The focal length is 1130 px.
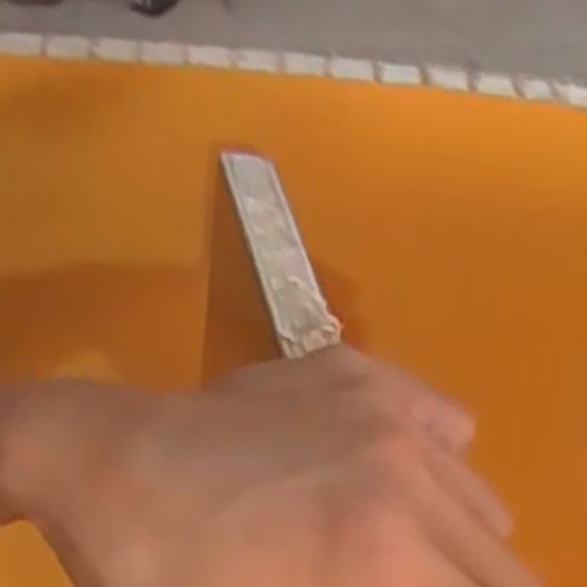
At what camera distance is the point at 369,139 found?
1.586 feet

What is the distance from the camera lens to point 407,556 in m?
0.262

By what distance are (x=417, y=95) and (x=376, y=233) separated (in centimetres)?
9.3

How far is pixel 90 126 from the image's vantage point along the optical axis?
1.516ft

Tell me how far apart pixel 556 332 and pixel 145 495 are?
0.346 m

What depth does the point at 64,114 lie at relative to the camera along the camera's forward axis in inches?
18.05

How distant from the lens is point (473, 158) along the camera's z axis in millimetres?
487

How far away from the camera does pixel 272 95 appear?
0.459 meters

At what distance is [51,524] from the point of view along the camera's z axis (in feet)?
0.912

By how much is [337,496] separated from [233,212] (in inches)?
5.99

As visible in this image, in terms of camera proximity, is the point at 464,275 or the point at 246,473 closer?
the point at 246,473

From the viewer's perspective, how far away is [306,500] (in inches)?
10.41

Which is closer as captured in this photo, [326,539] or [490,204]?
[326,539]

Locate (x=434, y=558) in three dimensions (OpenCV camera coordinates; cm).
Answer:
(3.3, 6.2, 26.7)

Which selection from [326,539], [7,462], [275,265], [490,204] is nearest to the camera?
[326,539]

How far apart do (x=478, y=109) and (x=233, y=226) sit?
0.421ft

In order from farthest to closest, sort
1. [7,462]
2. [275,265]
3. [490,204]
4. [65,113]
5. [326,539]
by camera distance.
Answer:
[490,204] → [65,113] → [275,265] → [7,462] → [326,539]

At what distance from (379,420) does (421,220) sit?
251 millimetres

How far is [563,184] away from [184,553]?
289mm

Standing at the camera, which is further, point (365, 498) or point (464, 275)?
point (464, 275)

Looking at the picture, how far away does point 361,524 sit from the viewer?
0.856ft

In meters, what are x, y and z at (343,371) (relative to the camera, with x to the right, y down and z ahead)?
(0.013, 0.021, 0.299)

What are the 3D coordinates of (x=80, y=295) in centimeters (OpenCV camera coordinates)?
(-9.9, 0.1, 52.0)
